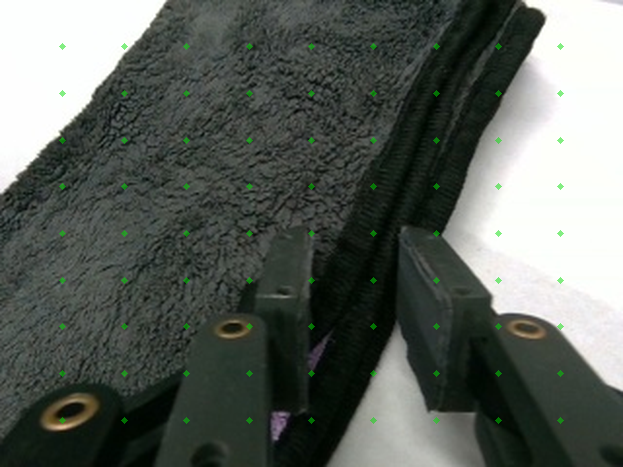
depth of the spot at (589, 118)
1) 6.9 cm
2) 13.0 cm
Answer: 2
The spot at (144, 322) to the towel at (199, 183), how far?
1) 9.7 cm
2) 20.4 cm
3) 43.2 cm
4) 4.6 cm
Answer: 4
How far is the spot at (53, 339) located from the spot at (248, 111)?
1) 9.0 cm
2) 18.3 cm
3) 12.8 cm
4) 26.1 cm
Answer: 1
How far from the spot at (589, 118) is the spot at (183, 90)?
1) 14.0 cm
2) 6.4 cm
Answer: 1
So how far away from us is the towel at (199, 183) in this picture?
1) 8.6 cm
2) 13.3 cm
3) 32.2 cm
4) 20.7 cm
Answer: 2
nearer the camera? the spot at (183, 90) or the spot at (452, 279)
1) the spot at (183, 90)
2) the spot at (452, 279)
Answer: 2
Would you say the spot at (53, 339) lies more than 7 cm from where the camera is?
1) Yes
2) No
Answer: 1
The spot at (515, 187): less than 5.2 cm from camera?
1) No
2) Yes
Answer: 1
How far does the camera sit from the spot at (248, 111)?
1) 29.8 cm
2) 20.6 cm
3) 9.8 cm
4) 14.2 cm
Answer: 4
